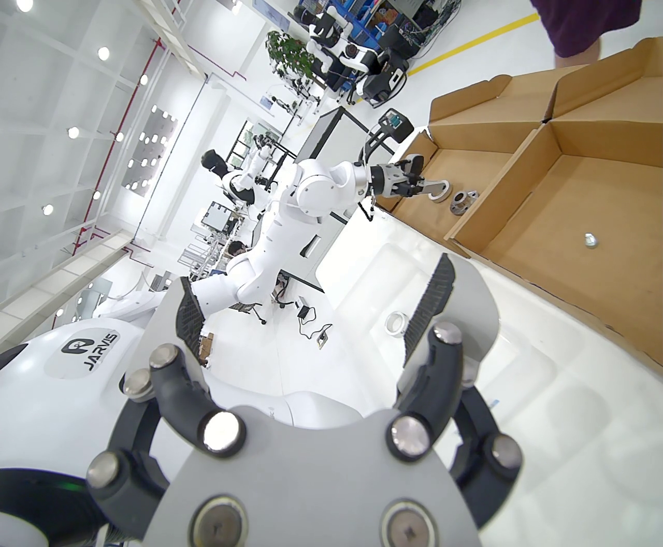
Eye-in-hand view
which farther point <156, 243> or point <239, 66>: Point <156, 243>.
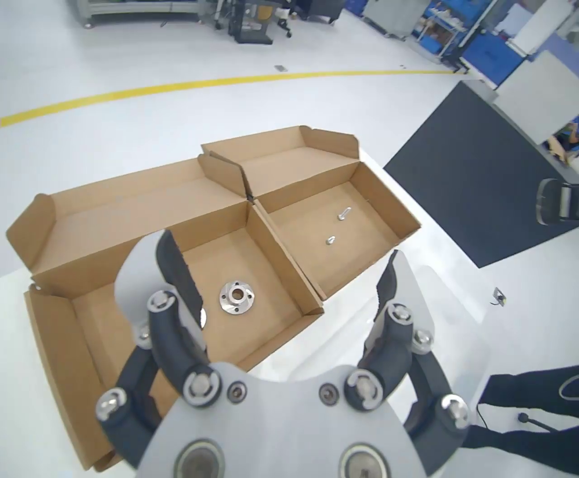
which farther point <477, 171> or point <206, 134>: Point <206, 134>.
